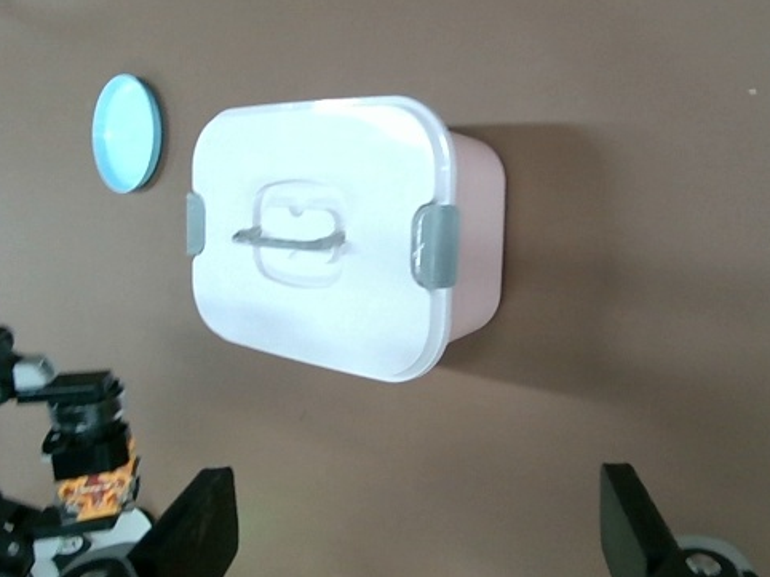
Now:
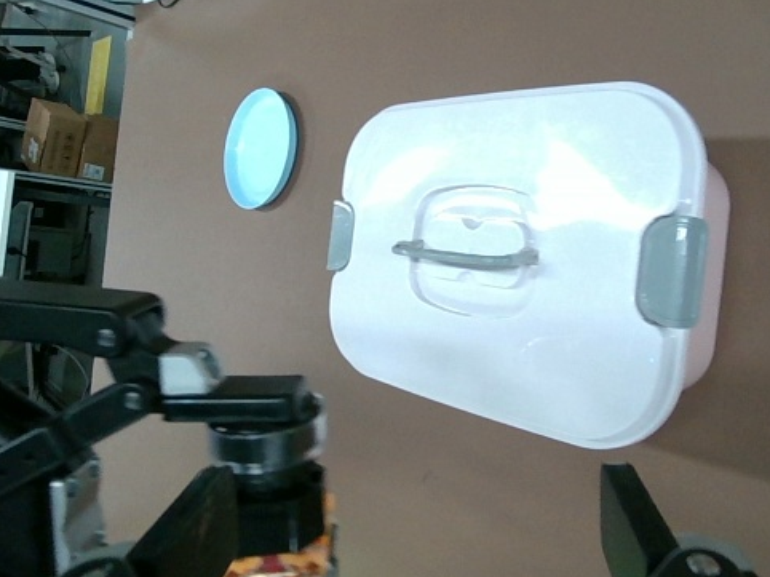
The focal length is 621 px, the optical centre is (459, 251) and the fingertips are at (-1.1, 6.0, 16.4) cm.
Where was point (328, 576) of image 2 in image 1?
[131, 485]
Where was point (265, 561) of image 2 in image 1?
[90, 479]
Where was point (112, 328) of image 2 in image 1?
out of view
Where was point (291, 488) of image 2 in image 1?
[103, 437]
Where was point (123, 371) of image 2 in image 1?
out of view
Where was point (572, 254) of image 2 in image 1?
[368, 235]
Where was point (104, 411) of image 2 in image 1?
out of view
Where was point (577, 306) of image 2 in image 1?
[374, 275]
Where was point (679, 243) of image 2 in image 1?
[436, 226]
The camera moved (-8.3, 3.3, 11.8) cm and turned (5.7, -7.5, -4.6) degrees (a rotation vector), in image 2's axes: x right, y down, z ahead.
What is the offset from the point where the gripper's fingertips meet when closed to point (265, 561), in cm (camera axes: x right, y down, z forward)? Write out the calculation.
In image 1: (90, 479)
Lens distortion: too large to triangulate
Depth ~ 17.2 cm
Right of the camera = (x - centre x) * depth / focal length = (265 - 459) * 17.2 / 621 = -5.4 cm
Down from the camera = (y - centre y) * depth / focal length = (561 - 251) * 17.2 / 621 = 8.6 cm
Offset = (right, down, depth) - fingertips = (-5.4, 8.6, 17.2) - (-1.1, 6.0, 16.4) = (-4.3, 2.6, 0.8) cm
Between the fingers? no
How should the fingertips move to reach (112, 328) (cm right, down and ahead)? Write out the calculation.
In image 1: out of view, so can't triangulate
Depth ~ 16.0 cm
Right of the camera = (x - centre x) * depth / focal length = (112 - 459) * 16.0 / 621 = -8.9 cm
Down from the camera = (y - centre y) * depth / focal length = (328 - 251) * 16.0 / 621 = 2.0 cm
Offset = (right, down, depth) - fingertips = (-8.9, 2.0, 16.0) - (-1.1, 6.0, 16.4) = (-7.8, -4.0, -0.4) cm
Between the fingers? no
